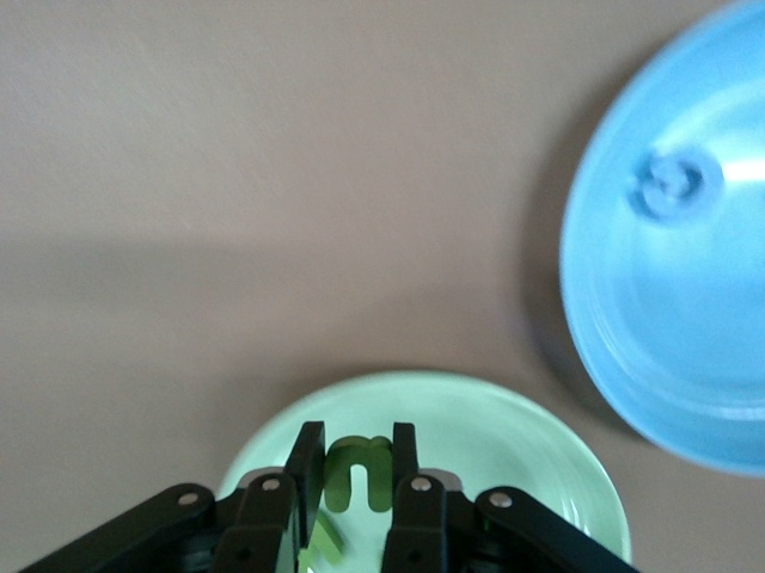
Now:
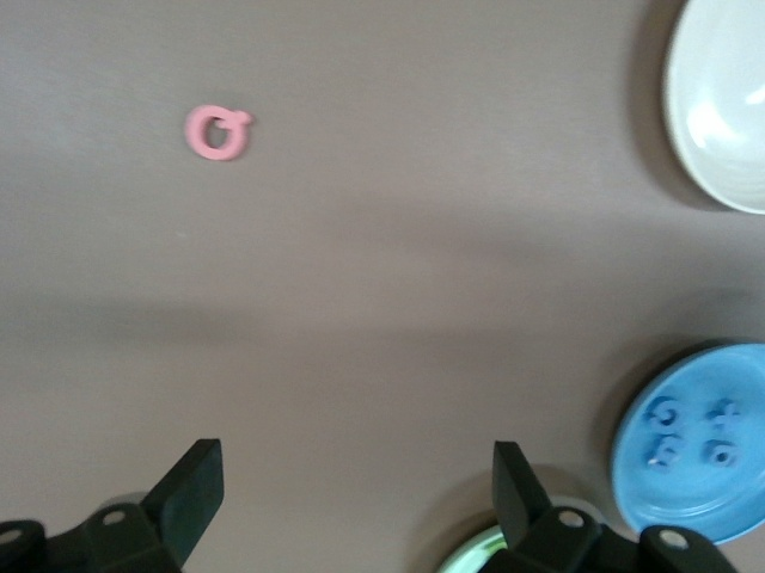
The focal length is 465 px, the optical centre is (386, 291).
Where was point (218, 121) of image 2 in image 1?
out of view
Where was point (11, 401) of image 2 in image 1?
out of view
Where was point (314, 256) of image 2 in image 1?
out of view
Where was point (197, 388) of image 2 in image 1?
out of view
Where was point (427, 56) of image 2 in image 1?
out of view
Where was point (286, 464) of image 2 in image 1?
out of view
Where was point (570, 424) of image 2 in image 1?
[490, 207]
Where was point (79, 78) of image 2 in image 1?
out of view
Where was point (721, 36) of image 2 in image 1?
out of view
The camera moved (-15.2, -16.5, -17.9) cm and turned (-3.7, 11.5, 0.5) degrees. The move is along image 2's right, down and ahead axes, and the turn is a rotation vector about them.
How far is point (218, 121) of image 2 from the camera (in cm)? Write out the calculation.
In image 1: out of view, so can't triangulate
Depth ≈ 28.6 cm
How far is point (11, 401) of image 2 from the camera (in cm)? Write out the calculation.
In image 1: out of view, so can't triangulate
Depth ≈ 31.4 cm
